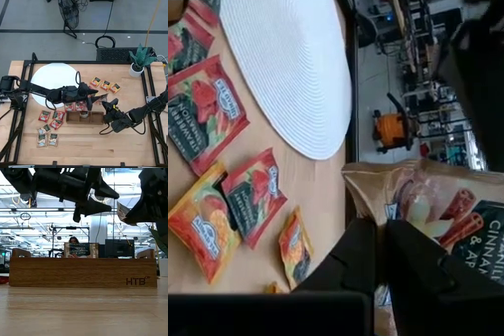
Camera-to-brown tea sachet @ (463, 215) range?
Answer: ~114 mm.
Looking at this photo, would you say the spot at (219, 240) is nearer to the camera than the spot at (291, 21)? Return a boolean.
Answer: True
Distance from camera to the spot at (231, 79): does it exceed 100 mm? Return a boolean.
Answer: True
How far off is the spot at (455, 279) from whoever took this picture?
Answer: ~61 mm.
